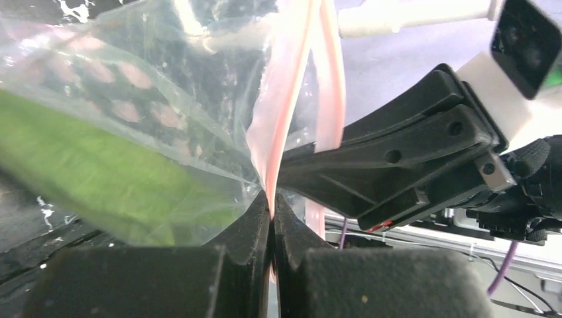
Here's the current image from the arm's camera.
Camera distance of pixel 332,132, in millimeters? Somewhere near 169 millimeters.
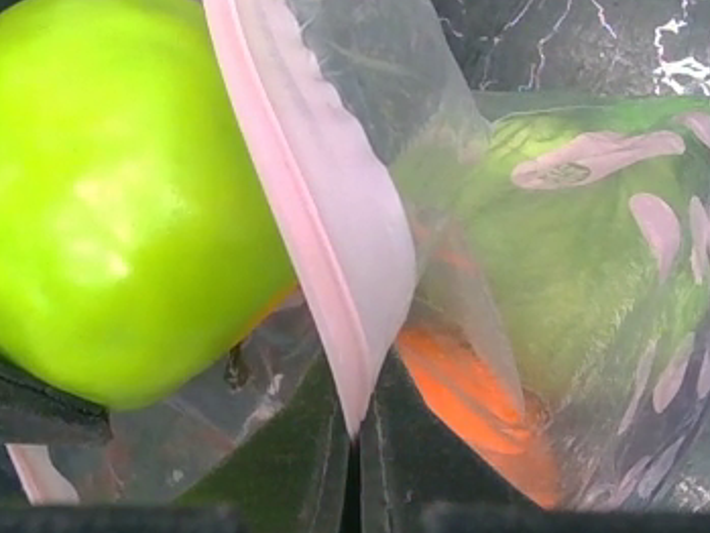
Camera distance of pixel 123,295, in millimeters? Somewhere near 138 millimeters.
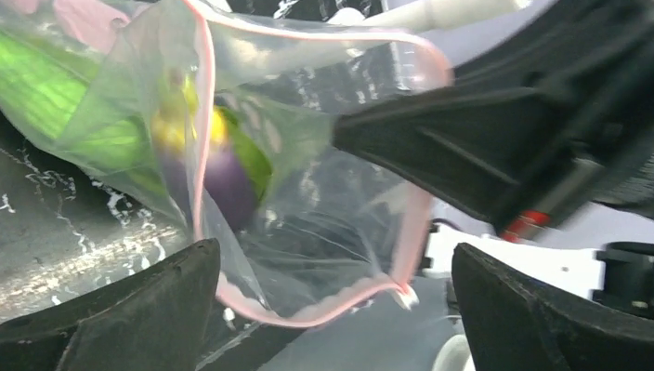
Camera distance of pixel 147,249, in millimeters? Somewhere near 412 millimeters.
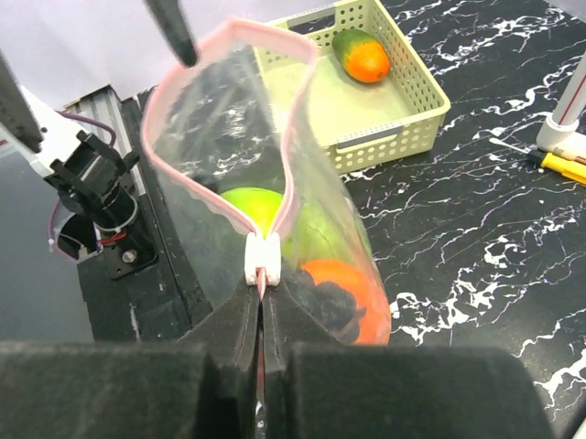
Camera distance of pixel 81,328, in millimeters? Somewhere near 485 millimeters.
